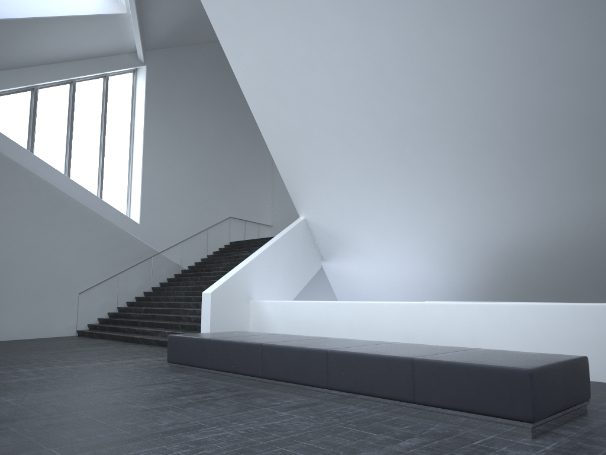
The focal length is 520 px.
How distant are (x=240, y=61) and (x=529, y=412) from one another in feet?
34.6

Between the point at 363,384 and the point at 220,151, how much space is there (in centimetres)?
1834

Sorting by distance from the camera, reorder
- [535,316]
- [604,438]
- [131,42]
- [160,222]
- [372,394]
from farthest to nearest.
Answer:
[160,222] > [131,42] > [535,316] > [372,394] > [604,438]

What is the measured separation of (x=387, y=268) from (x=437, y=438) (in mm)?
11679

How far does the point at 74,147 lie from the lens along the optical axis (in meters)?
17.0

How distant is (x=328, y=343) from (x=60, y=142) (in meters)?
13.3

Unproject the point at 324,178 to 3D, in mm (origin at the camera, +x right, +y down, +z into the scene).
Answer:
(589, -1346, 14300)

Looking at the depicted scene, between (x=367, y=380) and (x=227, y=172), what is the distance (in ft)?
60.5

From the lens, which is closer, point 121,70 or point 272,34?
point 272,34

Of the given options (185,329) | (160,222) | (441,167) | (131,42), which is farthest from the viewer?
(160,222)

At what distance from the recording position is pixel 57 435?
4.44 m

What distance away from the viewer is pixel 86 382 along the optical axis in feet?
23.6

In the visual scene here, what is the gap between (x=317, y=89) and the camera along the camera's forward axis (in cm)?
1169

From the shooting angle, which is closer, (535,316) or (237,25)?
(535,316)

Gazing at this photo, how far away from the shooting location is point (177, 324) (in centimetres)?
1331

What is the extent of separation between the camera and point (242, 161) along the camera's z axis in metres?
24.1

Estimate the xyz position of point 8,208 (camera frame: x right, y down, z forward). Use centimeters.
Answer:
(-805, -51, 1434)

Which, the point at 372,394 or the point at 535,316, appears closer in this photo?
the point at 372,394

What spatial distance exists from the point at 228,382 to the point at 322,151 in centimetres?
757

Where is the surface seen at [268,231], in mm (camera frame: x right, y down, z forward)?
(-1667, 217, 25711)

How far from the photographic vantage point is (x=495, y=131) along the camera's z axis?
9501 mm

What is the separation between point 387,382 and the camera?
5.37 meters

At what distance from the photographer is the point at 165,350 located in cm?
1157
